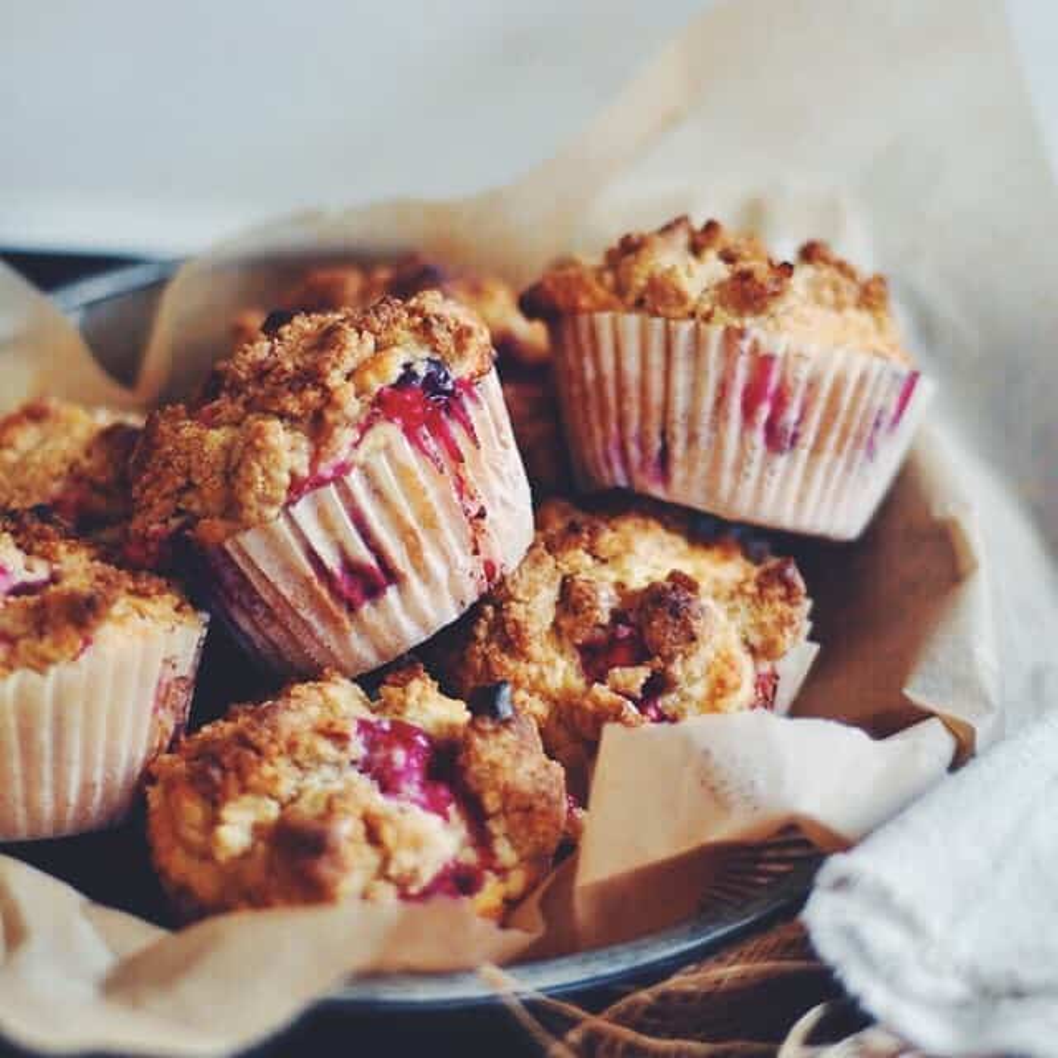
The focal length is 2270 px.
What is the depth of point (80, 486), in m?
0.434
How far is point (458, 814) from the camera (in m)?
0.367
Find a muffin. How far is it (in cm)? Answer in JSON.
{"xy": [356, 802], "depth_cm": 35.9}
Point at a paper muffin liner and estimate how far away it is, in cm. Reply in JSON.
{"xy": [734, 419], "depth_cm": 43.4}
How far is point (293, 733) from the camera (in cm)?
37.1
